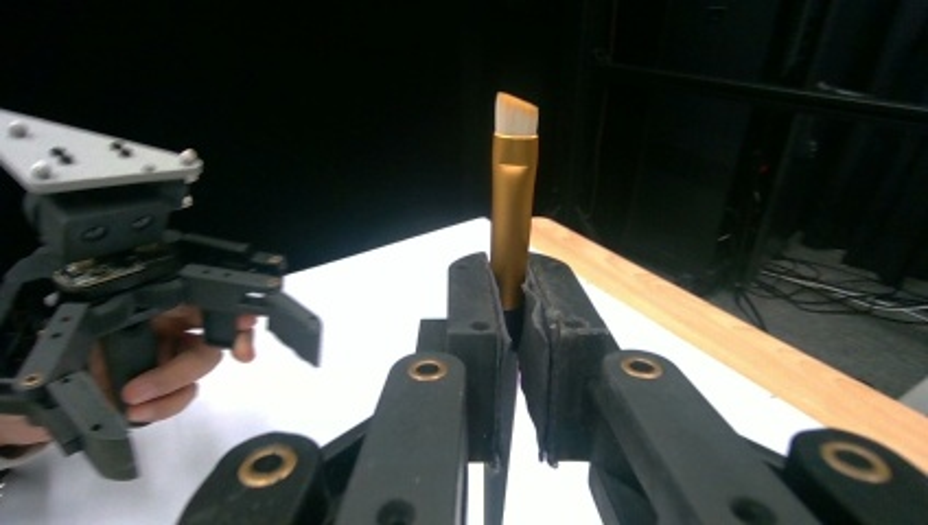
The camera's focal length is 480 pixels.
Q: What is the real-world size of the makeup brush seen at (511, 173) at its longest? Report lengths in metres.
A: It's 0.045m long.
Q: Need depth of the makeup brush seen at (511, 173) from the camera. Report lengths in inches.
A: 3.7in from the camera.
